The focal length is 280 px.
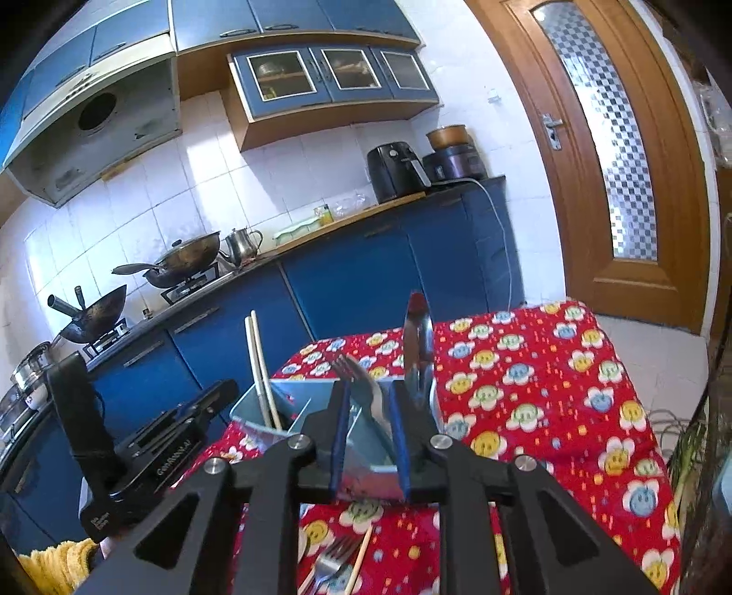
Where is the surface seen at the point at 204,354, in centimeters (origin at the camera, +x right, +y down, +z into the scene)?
(-45.5, 10.1, 68.9)

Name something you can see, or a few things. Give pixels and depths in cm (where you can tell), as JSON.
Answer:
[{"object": "tablecloth", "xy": [549, 389], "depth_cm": 25.7}, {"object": "loose fork", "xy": [331, 560]}]

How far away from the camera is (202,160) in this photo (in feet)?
3.191

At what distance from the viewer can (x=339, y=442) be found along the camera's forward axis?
0.273 feet

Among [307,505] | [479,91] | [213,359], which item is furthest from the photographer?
[479,91]

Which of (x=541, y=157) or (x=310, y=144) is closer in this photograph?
(x=541, y=157)

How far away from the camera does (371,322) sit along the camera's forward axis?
0.964m

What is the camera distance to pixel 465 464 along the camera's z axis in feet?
0.218

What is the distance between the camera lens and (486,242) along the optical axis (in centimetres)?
124.6

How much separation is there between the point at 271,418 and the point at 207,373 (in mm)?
559

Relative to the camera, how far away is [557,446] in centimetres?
19.4

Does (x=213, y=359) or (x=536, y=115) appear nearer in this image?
(x=213, y=359)

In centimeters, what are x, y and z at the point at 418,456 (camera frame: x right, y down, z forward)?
(1.5, 4.1, 7.5)

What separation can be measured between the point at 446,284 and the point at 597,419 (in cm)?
98.0

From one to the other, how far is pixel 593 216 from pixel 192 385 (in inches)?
67.17

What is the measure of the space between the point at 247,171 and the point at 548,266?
5.302 ft

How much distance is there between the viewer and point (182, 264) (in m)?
0.748

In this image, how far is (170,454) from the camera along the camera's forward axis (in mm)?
120
